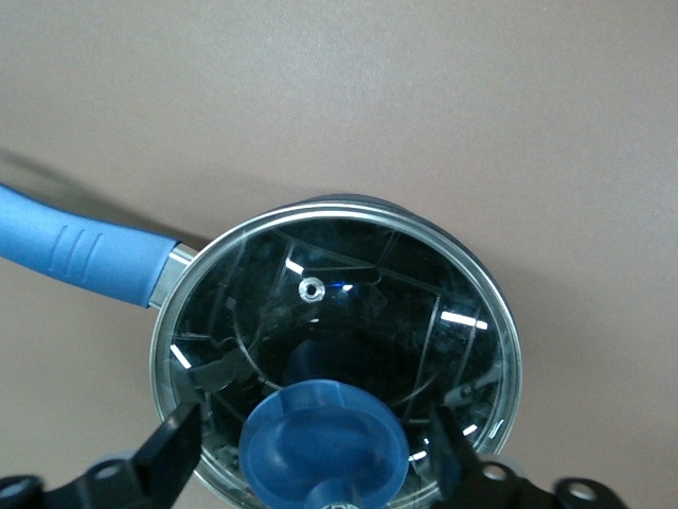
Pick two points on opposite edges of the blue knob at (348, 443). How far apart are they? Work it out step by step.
Real span ~ 6.2 cm
Endpoints: (238, 443), (408, 443)
Apparent span = 408 - 238 = 170 px
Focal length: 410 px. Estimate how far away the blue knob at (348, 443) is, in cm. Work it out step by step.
Depth = focal length * real span / apparent span = 410 * 6.2 / 170 = 15.0 cm
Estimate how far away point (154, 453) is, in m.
0.12
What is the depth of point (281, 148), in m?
0.25
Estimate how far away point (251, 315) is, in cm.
19.8
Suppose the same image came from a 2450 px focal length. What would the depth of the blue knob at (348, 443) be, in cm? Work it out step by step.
Depth = focal length * real span / apparent span = 2450 * 6.2 / 170 = 89.4 cm
